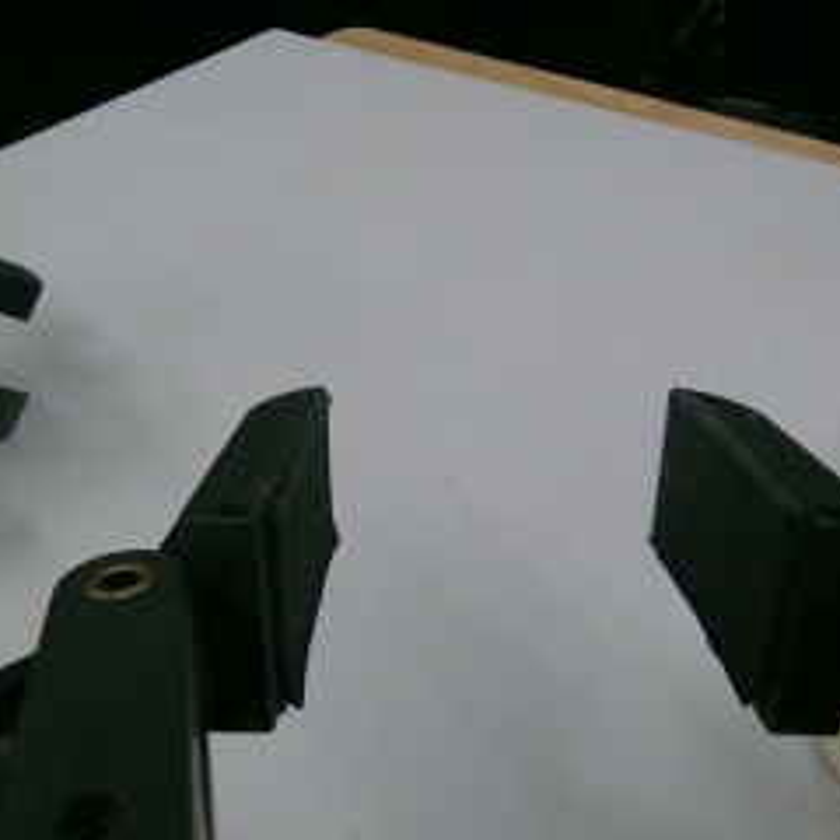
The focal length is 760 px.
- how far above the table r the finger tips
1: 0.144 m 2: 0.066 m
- 1
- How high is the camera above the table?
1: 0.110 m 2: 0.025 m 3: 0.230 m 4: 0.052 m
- 3
